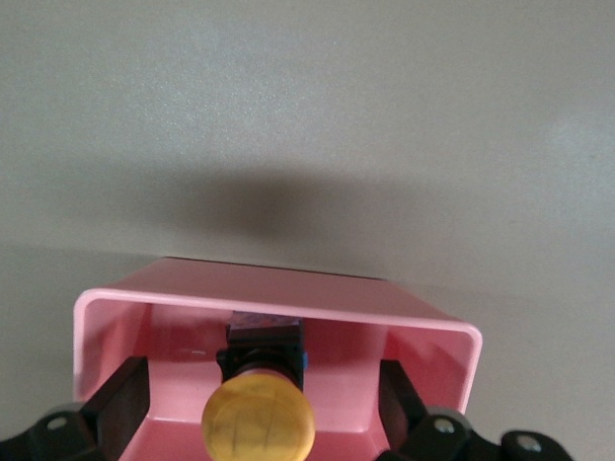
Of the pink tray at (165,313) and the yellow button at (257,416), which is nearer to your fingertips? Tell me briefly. The yellow button sits closer.
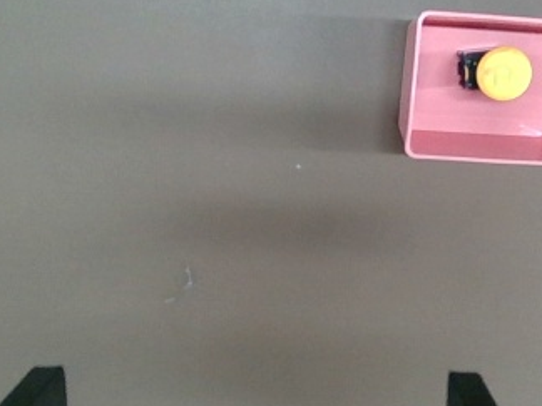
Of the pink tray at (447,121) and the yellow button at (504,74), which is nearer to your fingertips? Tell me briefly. The yellow button sits closer.
